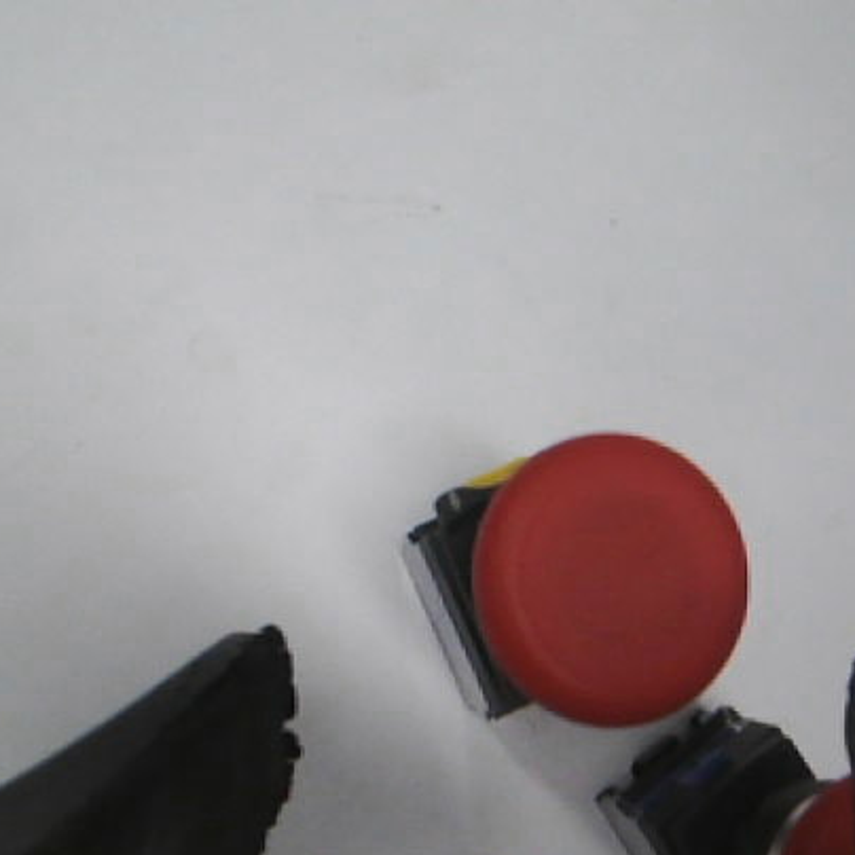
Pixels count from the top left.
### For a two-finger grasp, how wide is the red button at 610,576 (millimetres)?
38

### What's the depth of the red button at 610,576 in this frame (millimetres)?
138

